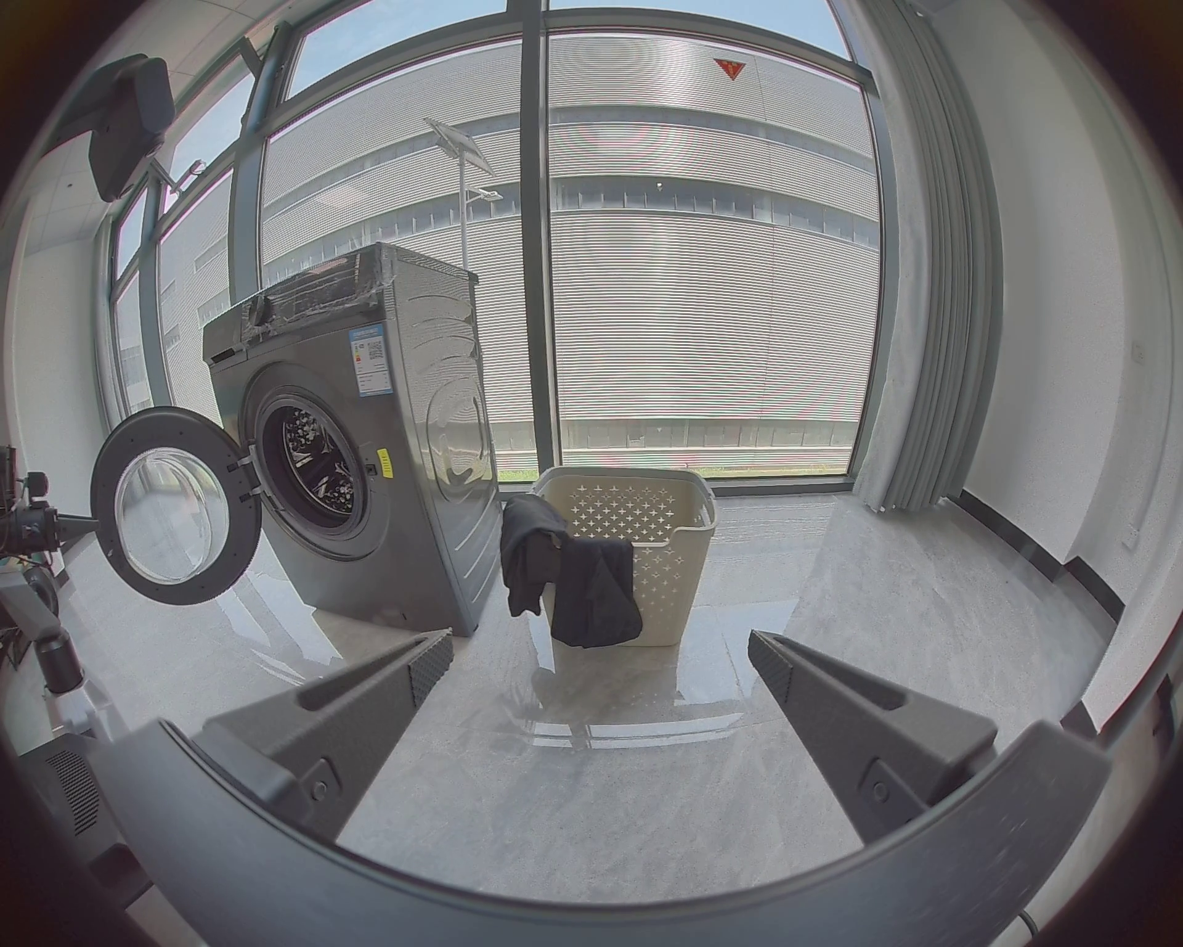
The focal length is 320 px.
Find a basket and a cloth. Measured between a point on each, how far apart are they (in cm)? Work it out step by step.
Basket: pixel (663, 511), depth ~ 79.0 cm
Cloth: pixel (597, 613), depth ~ 54.0 cm
Gap in the image plane ~ 22.7 cm
Depth gap = 79.0 - 54.0 = 25.0 cm
Distance = sqrt(gap in the image plane**2 + depth gap**2) = sqrt(22.7**2 + 25.0**2) = 33.8 cm
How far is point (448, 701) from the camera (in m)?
0.555
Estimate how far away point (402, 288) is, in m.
0.421
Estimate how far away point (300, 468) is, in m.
0.644
